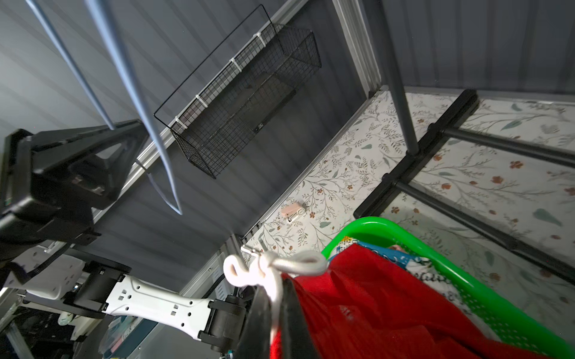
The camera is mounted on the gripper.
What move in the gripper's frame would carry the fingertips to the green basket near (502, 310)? The gripper should go 24.8cm right, 13.8cm down and 7.8cm forward.
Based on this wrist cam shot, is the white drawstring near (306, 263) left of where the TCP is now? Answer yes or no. no
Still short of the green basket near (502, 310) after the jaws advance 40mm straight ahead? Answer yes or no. yes
